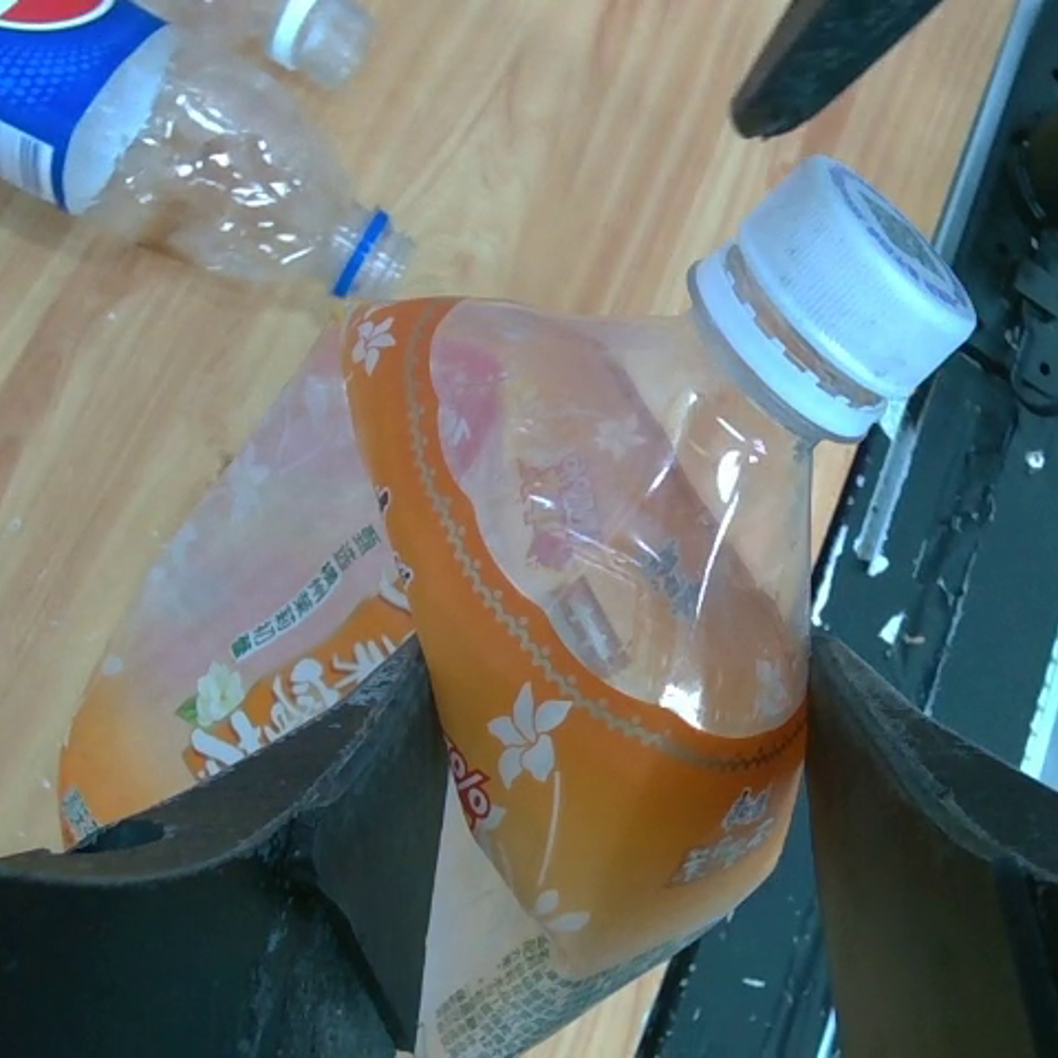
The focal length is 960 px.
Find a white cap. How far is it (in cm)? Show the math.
Position in the image: (849, 274)
Edges: (750, 215), (918, 384)
Size in the image = √((918 − 750)² + (384 − 215)²) = 238 px
Actual size ≈ 2.7 cm
Depth = focal length × actual size / size in the image = 960 × 2.7 / 238 = 10.9 cm
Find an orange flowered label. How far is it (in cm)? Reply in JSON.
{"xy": [629, 810], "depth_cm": 11.5}
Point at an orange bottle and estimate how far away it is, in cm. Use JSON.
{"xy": [589, 446], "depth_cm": 12.1}
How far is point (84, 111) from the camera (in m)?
0.249
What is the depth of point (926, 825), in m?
0.086
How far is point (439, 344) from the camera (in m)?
0.134
